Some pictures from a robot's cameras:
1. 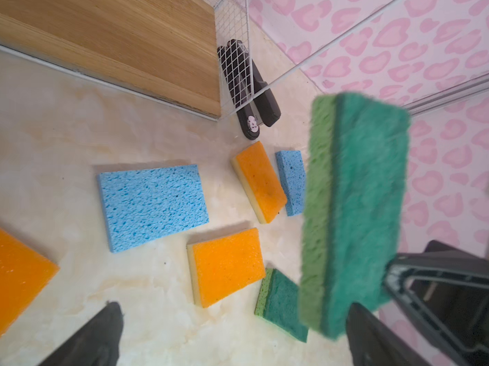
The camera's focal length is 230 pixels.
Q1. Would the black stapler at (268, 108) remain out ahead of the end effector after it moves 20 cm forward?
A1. Yes

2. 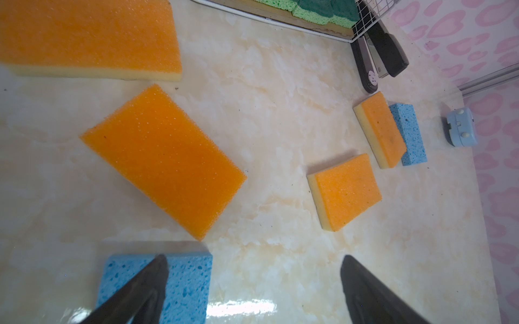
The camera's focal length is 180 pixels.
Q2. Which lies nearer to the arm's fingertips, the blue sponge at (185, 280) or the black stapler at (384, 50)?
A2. The closer one is the blue sponge.

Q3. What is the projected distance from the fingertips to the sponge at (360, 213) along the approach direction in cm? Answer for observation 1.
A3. Around 3.9 cm forward.

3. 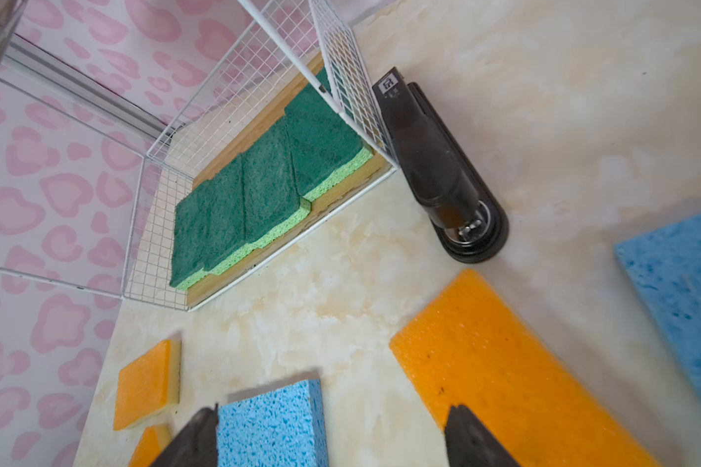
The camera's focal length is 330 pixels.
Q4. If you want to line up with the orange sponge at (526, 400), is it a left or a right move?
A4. My answer: right.

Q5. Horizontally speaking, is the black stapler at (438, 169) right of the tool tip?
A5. Yes

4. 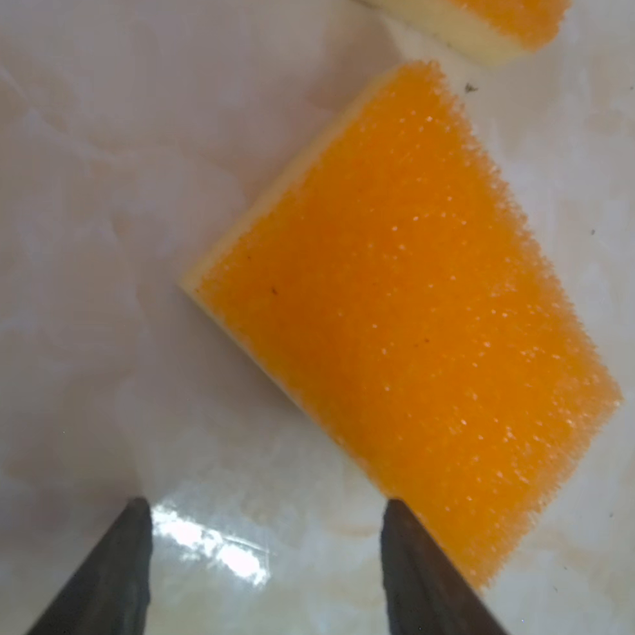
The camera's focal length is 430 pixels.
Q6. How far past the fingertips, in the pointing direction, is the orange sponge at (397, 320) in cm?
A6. 2.3 cm forward.

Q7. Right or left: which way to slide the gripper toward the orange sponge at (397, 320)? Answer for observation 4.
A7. Right.

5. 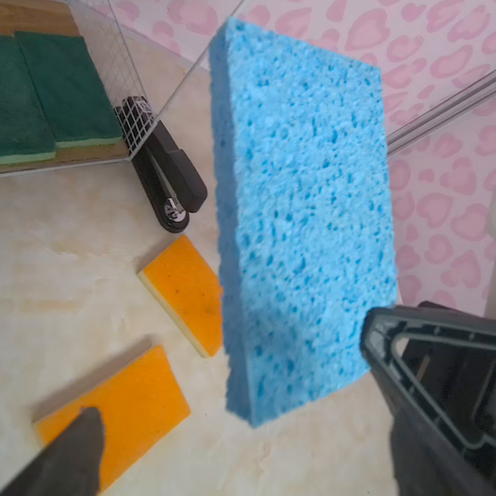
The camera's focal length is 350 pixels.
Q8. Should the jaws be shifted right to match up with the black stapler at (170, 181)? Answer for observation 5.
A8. No

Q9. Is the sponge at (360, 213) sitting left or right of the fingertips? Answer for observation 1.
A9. That's right.

